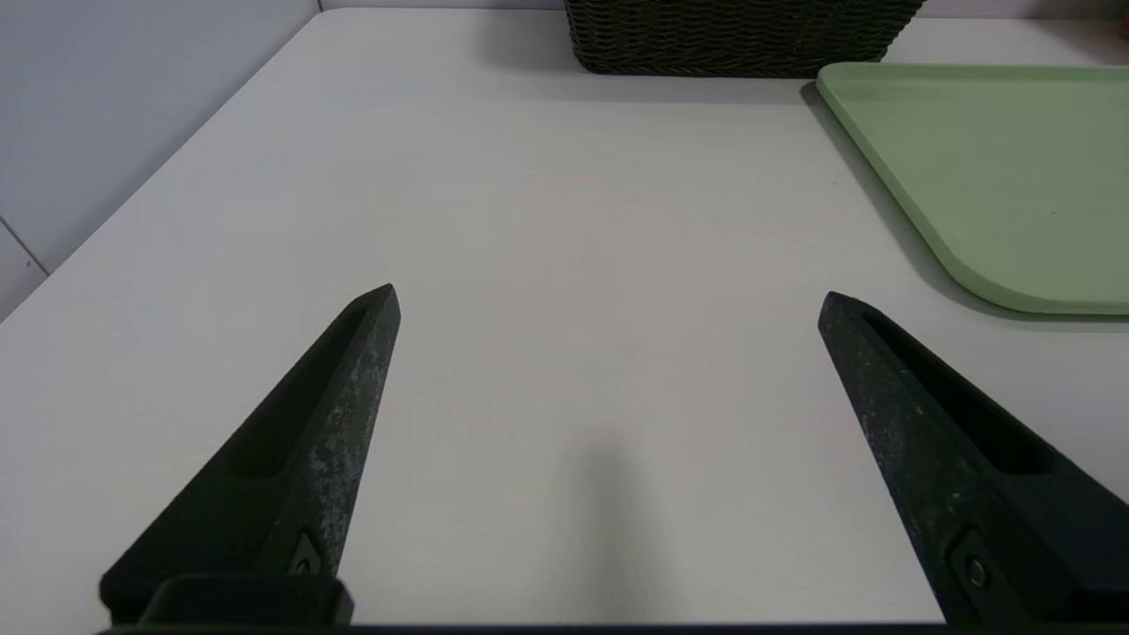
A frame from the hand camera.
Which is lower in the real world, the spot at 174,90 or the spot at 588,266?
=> spot at 588,266
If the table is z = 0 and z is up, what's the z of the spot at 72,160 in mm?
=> 29
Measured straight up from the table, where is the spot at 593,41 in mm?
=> 27
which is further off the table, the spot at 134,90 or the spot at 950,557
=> spot at 950,557
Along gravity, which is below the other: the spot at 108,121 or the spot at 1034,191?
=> spot at 1034,191
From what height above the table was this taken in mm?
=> 175
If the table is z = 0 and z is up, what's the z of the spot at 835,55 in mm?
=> 17
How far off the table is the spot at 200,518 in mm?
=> 111
